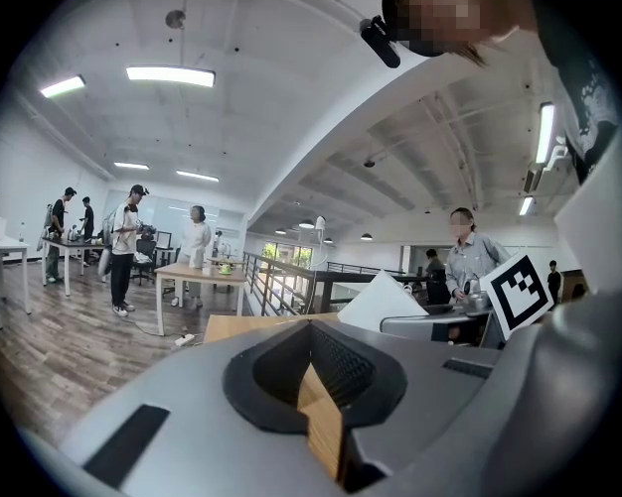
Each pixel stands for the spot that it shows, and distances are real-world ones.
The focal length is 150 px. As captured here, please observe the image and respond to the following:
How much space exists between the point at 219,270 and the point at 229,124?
3.067 metres

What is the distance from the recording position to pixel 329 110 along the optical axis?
4.113ft

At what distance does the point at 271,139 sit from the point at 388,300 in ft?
12.776

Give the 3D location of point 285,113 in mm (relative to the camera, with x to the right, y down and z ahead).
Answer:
(-467, -2500, 2180)

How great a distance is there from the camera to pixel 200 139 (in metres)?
2.737

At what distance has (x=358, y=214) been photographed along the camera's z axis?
639.2 cm

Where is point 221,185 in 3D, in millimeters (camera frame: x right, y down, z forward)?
(-2998, -2123, 4329)

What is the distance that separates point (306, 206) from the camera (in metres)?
6.185

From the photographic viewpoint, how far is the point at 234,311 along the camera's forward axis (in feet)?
7.358

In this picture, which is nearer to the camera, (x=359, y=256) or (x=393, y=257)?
(x=393, y=257)

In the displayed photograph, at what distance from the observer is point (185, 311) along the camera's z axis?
177.0cm

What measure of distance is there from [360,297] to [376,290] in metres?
0.026

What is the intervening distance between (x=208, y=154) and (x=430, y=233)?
7844 millimetres

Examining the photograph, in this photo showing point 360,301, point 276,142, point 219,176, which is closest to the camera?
point 360,301

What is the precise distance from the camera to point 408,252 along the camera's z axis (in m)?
5.492

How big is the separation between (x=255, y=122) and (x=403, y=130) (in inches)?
113.72

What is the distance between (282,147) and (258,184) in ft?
7.172

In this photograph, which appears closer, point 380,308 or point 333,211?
point 380,308

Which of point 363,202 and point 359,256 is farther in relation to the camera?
point 359,256

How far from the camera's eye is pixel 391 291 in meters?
0.181

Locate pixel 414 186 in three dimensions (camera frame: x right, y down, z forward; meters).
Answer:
(3.161, -1.905, 3.824)

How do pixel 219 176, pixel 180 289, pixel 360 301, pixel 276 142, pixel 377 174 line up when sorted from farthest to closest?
pixel 219 176, pixel 377 174, pixel 276 142, pixel 180 289, pixel 360 301

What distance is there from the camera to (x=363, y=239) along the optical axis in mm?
6202
